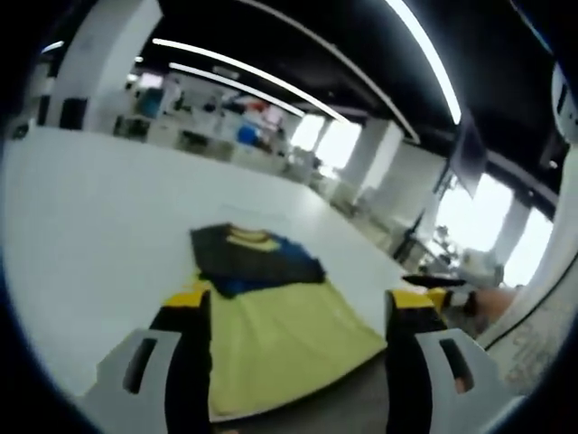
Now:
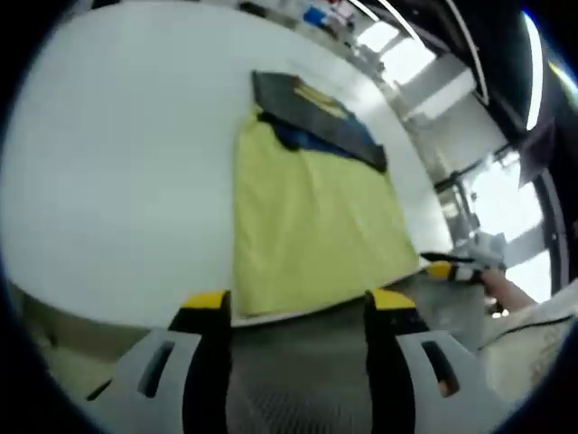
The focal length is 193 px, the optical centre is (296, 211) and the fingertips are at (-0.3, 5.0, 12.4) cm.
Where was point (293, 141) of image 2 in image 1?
[230, 290]
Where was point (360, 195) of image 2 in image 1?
[299, 313]
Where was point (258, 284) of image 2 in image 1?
[222, 395]
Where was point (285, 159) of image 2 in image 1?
[226, 307]
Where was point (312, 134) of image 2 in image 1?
[245, 279]
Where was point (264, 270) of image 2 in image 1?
[221, 389]
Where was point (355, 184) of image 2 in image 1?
[294, 307]
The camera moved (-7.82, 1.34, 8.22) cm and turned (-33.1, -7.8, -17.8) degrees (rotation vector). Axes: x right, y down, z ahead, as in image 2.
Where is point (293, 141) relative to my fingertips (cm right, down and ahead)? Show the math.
In image 1: (230, 290)
Lens distortion: too large to triangulate
Depth by eye ≈ 25.9 cm
Right of the camera ≈ -0.4 cm
Down from the camera ≈ -9.8 cm
Offset = (right, down, depth) − fingertips = (-0.4, -9.8, 25.9) − (-0.3, 5.0, 12.4) = (-0.1, -14.8, 13.5) cm
Between the fingers? no
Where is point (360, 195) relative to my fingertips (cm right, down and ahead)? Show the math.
In image 1: (299, 313)
Lens distortion: too large to triangulate
Depth by eye ≈ 30.9 cm
Right of the camera ≈ 10.7 cm
Down from the camera ≈ -2.6 cm
Offset = (right, down, depth) − fingertips = (10.7, -2.6, 30.9) − (-0.3, 5.0, 12.4) = (11.0, -7.6, 18.5) cm
Between the fingers? no
